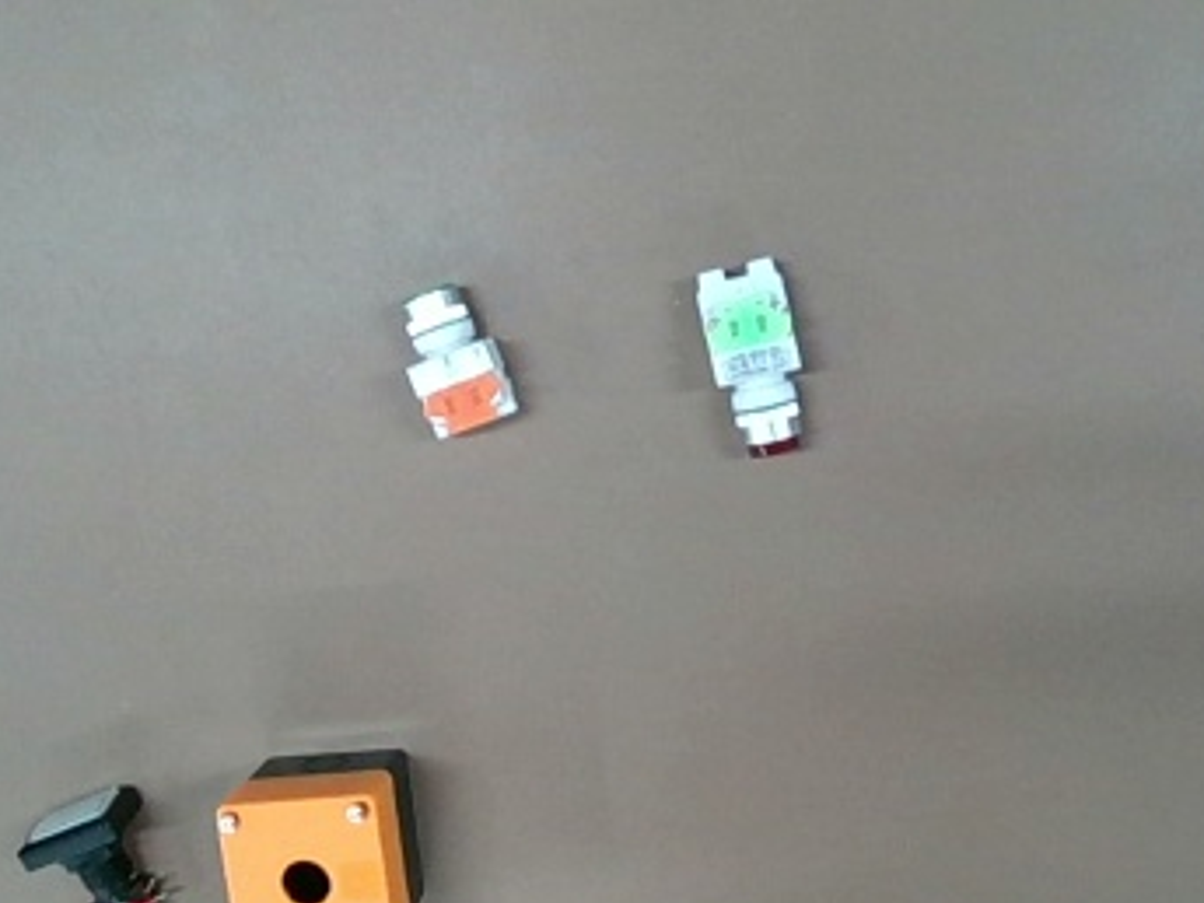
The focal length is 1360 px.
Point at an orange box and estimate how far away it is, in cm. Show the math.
Pixel: (316, 834)
Opposite edges: (225, 867), (417, 852)
Size in pixels = √((417 − 225)² + (867 − 852)²) = 193 px
Physical size ≈ 8.3 cm
Distance from the camera = focal length × physical size / size in pixels = 1360 × 8.3 / 193 = 58.5 cm
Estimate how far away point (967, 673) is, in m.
0.629
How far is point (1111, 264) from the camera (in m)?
0.596
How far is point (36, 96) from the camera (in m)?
0.604
